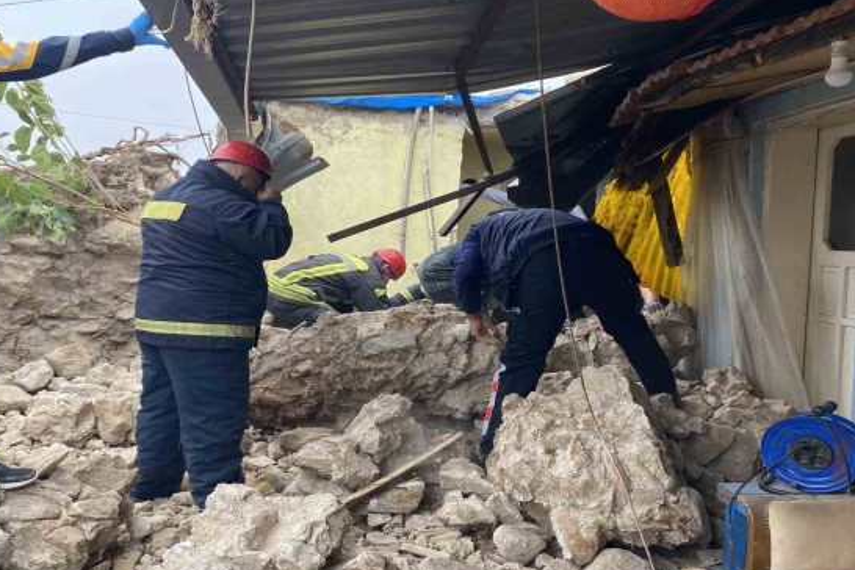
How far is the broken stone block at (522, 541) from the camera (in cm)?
332.6
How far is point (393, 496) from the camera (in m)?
3.725
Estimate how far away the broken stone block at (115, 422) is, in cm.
467.2
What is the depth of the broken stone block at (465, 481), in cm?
381.6
